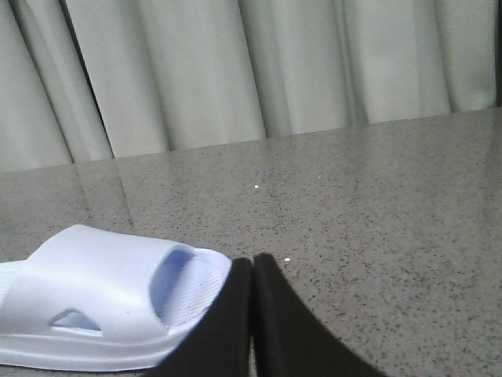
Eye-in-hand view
The lateral shift required before the jaws line up with the slipper at [100, 300] is 9 centimetres left.
To aim directly at the slipper at [100, 300], the end effector must shift, in its own camera frame, down.
